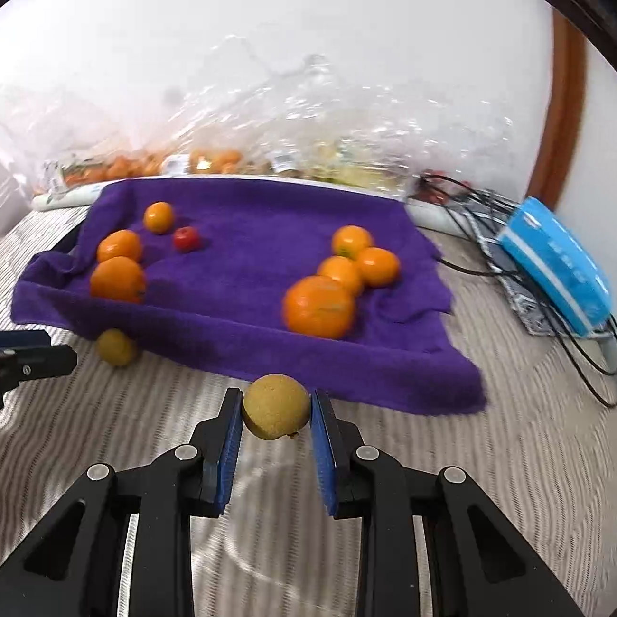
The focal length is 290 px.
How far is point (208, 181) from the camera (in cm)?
29.7
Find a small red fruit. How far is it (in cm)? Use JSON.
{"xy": [185, 236], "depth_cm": 24.2}
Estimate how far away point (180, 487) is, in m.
0.063
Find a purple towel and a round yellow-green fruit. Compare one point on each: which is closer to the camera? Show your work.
Purple towel: at (206, 328), depth ~ 15.5 cm
Round yellow-green fruit: at (277, 406), depth ~ 10.4 cm
Compare the depths: 10.4 < 15.5
Answer: round yellow-green fruit
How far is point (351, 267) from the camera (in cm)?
19.7
